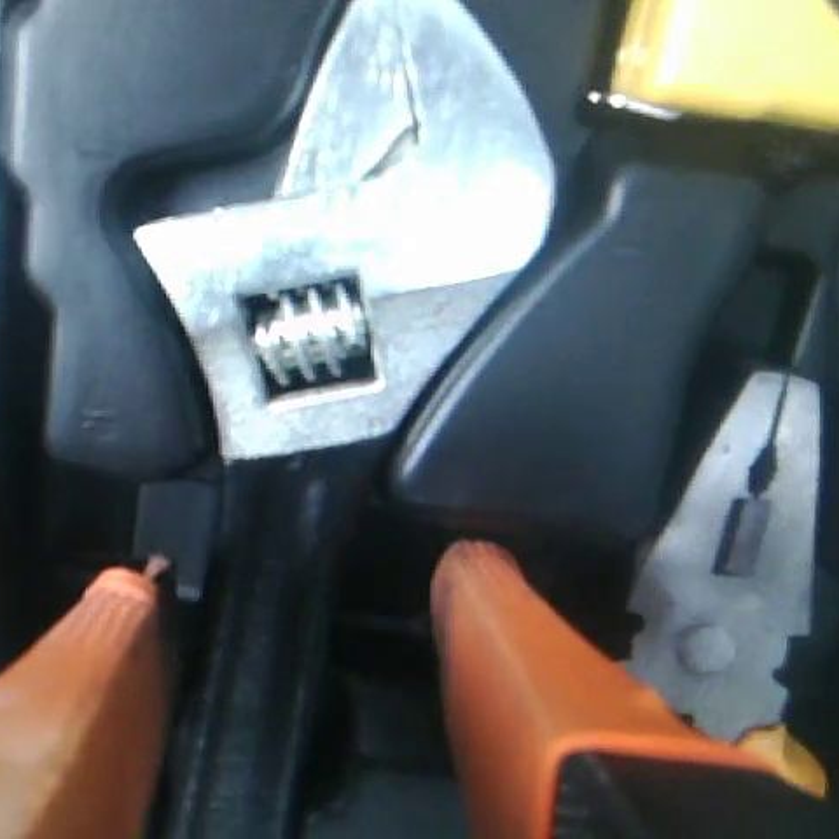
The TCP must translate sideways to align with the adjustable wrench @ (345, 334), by 4 mm right.
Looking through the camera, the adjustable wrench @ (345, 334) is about 107 mm away.
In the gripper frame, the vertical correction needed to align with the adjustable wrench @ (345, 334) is 40 mm up.
